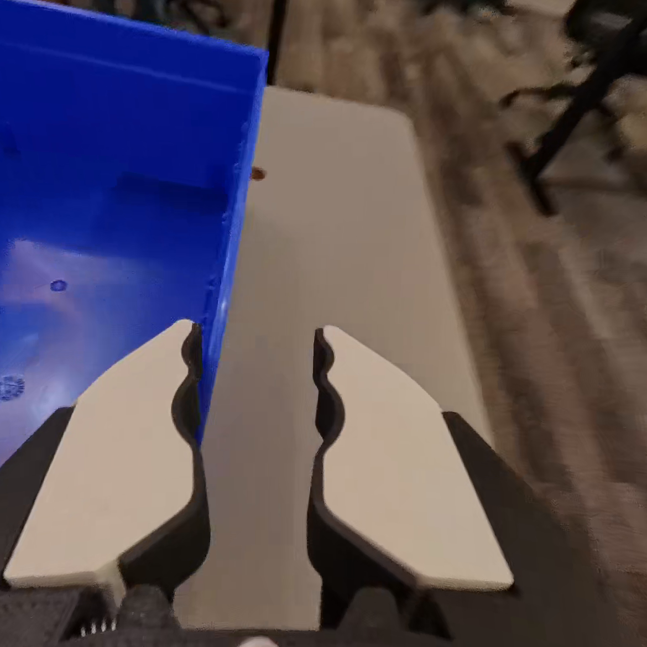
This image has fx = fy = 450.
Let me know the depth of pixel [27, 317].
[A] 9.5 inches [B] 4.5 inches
[A] 9.5 inches
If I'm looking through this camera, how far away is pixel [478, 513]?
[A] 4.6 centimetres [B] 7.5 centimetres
[B] 7.5 centimetres
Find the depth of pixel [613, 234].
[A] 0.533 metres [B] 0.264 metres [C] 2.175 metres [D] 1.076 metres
[C] 2.175 metres
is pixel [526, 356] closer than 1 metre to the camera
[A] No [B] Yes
[A] No
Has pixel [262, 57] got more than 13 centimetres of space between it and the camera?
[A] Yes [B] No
[A] Yes
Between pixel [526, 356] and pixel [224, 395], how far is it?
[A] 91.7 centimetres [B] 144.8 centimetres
[B] 144.8 centimetres
